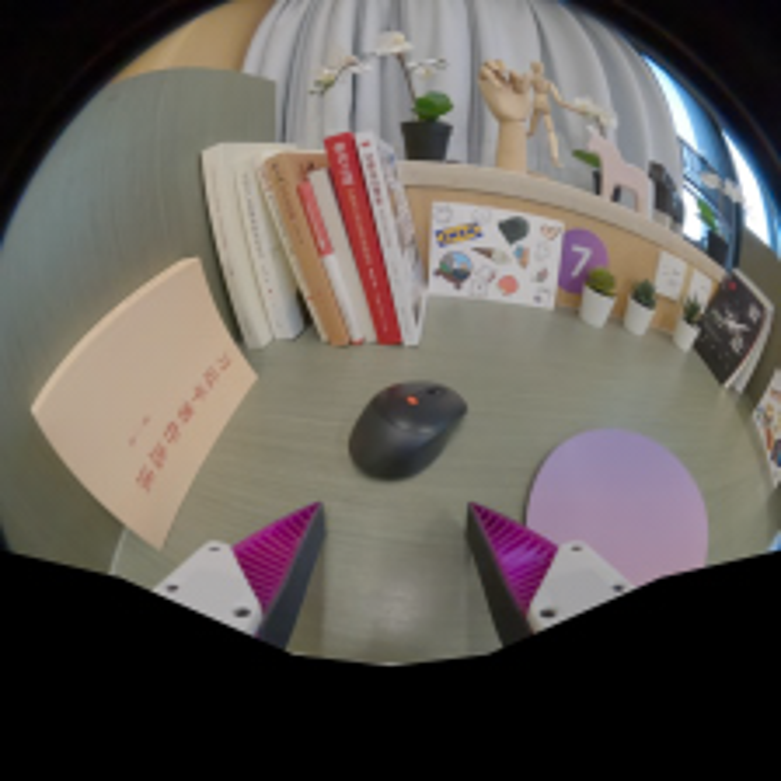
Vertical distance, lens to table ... 0.20 metres
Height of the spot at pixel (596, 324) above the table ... 0.00 metres
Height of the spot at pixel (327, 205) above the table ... 0.17 metres
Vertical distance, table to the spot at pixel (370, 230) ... 0.14 metres
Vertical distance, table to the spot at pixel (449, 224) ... 0.12 metres
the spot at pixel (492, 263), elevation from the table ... 0.06 metres
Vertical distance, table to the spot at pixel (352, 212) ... 0.16 metres
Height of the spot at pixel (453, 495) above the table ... 0.00 metres
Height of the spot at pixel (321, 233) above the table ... 0.14 metres
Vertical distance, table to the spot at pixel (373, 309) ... 0.05 metres
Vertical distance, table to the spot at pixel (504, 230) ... 0.12 metres
